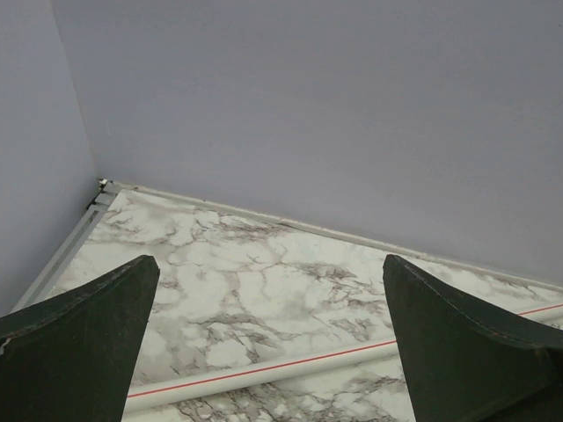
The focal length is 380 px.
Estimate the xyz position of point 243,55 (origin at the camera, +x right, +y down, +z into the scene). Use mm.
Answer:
(-50, -202, 497)

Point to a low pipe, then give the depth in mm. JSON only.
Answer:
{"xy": [263, 374], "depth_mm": 476}

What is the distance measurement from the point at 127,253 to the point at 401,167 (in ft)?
1.42

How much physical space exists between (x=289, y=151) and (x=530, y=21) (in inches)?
13.28

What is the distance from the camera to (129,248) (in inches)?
22.83

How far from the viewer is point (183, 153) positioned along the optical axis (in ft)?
2.10

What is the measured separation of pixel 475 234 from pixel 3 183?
69.0 centimetres

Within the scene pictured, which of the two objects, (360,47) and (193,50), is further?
(193,50)

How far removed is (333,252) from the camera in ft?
2.06

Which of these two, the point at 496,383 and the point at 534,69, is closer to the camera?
the point at 496,383

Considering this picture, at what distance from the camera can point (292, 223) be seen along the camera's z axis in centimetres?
65.9

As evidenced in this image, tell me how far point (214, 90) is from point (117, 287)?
475 mm

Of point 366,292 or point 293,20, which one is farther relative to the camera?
point 366,292

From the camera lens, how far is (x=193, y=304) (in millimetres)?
533

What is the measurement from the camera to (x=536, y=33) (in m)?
0.41

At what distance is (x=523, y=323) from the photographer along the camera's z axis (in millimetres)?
81

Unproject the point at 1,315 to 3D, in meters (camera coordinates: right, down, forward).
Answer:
(-0.384, 0.143, 0.520)

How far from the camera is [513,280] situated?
2.109ft
